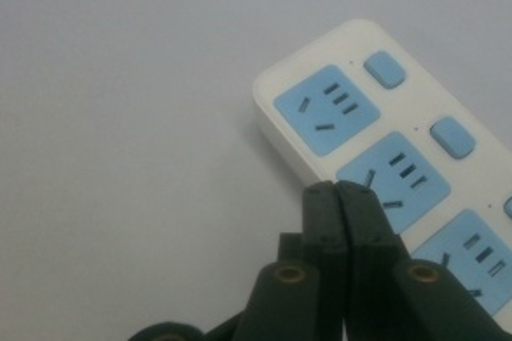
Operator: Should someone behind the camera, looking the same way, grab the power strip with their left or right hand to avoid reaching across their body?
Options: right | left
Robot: right
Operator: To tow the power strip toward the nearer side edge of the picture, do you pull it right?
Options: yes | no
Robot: yes
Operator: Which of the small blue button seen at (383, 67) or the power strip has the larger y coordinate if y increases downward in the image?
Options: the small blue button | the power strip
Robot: the power strip
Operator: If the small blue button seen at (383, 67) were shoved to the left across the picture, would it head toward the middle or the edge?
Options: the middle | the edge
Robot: the middle
